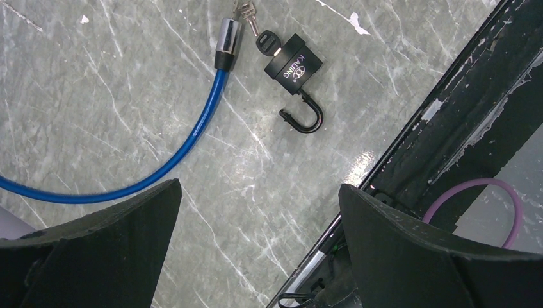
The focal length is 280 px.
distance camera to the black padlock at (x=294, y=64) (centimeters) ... 32.5
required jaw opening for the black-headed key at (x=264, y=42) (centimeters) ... 2.8
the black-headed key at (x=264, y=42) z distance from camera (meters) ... 0.333
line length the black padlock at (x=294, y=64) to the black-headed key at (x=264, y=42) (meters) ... 0.047
